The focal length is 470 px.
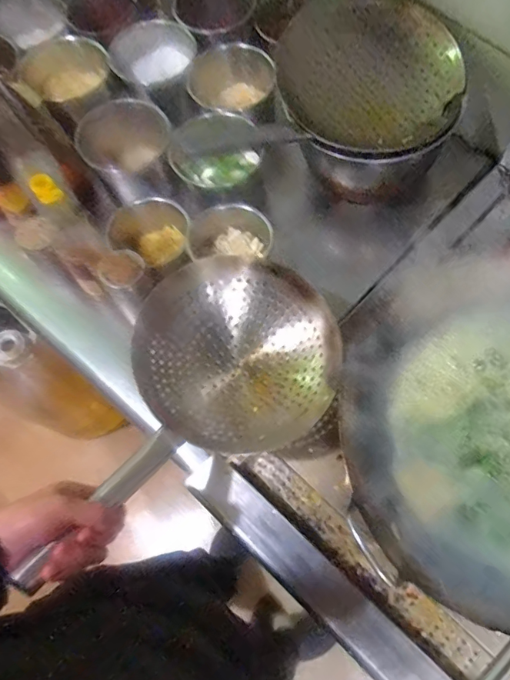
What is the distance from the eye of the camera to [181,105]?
3.151 ft

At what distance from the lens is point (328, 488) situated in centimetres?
67.7

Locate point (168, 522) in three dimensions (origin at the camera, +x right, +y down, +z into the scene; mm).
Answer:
(-291, 628, 1573)

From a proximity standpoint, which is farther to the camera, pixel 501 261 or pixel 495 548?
pixel 501 261

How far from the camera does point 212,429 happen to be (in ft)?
2.07

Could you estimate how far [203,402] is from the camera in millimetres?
657

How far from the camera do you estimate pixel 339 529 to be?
25.48 inches

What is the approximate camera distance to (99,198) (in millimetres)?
885

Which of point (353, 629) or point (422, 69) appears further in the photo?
point (422, 69)

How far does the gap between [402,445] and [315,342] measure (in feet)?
0.63

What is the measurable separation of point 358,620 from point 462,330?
1.346 ft

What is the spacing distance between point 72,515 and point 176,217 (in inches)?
22.03

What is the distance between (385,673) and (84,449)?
1045 millimetres

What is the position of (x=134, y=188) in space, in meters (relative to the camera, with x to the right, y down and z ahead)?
(-0.202, -0.253, 0.872)

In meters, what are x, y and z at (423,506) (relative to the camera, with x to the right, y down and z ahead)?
(0.208, 0.206, 0.541)

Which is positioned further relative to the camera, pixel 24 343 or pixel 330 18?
pixel 24 343

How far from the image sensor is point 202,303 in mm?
693

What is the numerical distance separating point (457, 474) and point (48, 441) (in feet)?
3.70

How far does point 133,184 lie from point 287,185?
26.6 centimetres

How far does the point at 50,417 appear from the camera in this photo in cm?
128.7

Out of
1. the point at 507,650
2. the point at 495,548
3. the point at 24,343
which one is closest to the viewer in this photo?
the point at 507,650

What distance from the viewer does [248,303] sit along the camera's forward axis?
699 millimetres

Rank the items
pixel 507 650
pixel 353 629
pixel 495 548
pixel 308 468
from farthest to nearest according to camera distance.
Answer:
pixel 308 468, pixel 353 629, pixel 495 548, pixel 507 650
